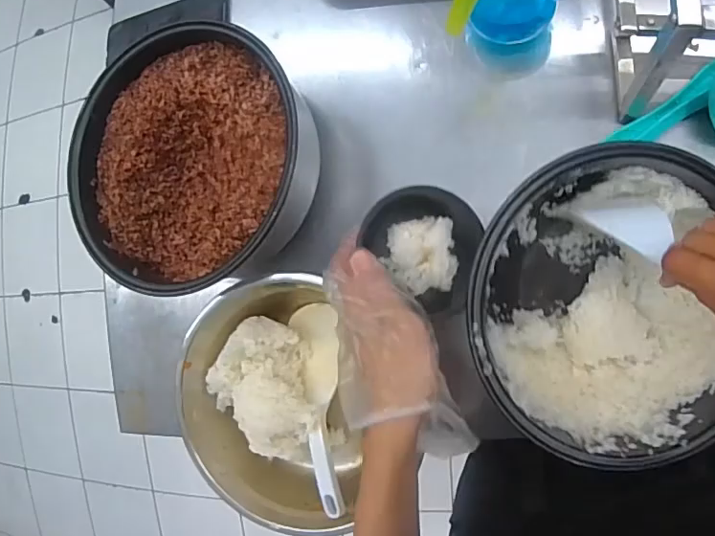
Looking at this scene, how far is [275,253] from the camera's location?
540mm

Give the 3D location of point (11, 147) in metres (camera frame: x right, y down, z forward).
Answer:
(-1.209, -0.414, 1.744)

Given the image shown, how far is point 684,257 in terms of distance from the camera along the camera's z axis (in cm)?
30.0

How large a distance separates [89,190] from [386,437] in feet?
1.195

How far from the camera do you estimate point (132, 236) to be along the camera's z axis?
527 millimetres

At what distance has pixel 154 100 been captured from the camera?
0.501 meters

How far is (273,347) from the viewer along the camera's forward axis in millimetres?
526

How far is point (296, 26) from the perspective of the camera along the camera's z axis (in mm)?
571

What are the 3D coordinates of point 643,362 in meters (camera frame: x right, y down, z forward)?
(0.243, 0.081, 0.457)

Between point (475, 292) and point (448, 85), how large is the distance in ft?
0.763

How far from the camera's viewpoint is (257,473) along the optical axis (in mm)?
539

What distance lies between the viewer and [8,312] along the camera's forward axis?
1.769m

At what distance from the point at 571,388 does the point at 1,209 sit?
1927 millimetres

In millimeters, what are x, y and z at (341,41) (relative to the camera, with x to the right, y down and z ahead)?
(-21, -226, 560)

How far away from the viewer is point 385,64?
0.551 meters
